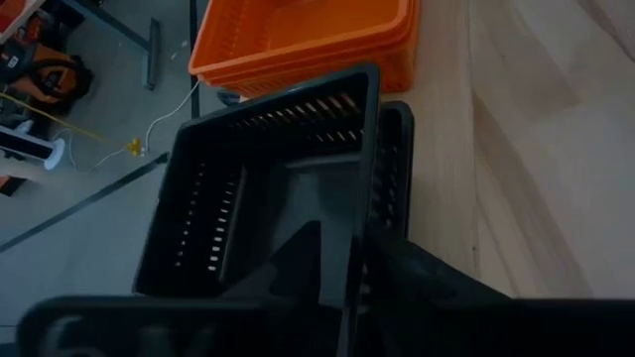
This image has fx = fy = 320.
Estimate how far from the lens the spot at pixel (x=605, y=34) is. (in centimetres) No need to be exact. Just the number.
30
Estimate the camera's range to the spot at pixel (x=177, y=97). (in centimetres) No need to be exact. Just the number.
217
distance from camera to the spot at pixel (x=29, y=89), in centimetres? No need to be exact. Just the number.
278
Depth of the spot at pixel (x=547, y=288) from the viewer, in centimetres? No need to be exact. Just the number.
26
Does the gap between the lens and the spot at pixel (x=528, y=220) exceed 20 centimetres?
yes
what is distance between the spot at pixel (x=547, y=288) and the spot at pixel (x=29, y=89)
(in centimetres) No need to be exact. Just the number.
382
